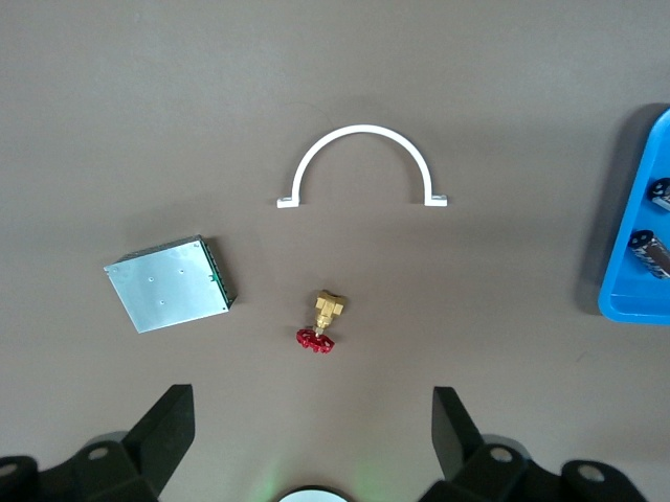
the capacitors at 651,251 depth value (mm) = 474
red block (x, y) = red block not visible
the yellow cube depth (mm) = no yellow cube in this image
